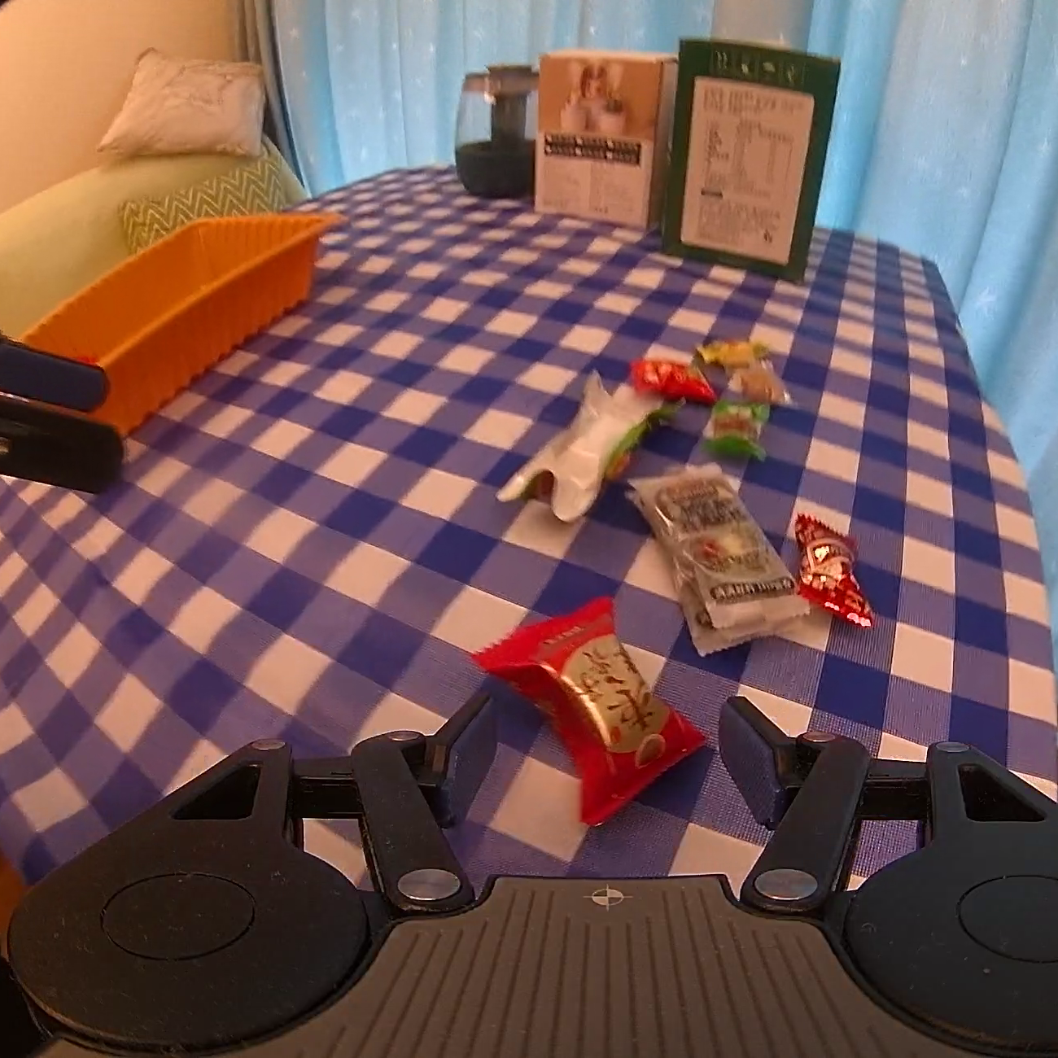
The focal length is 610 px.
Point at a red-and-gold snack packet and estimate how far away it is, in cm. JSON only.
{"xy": [601, 705], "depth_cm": 17.3}
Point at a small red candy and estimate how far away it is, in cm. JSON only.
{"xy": [830, 570], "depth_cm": 22.8}
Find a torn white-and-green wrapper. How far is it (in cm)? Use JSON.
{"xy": [588, 452], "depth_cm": 26.3}
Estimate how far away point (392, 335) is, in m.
0.377
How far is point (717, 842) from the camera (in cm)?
17.4
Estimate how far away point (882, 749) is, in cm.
19.5
